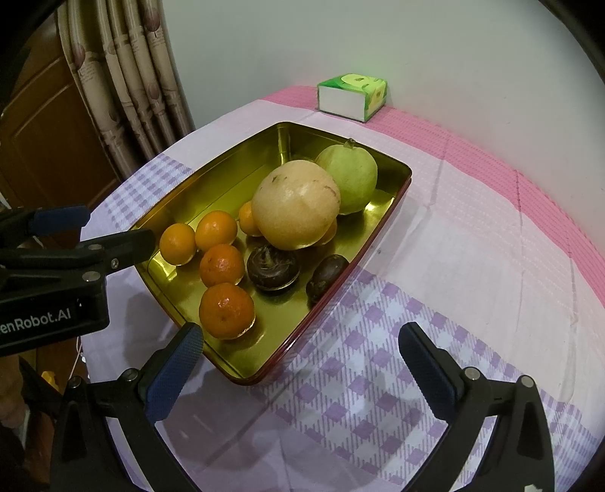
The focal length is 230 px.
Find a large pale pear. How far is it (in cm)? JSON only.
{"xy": [295, 204], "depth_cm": 14.4}
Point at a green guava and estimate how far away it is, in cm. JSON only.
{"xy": [351, 174], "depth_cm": 18.6}
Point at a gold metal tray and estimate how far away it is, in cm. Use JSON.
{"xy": [211, 178], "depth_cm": 22.6}
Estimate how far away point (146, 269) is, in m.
0.198
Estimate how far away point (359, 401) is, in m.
0.139
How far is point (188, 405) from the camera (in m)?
0.138
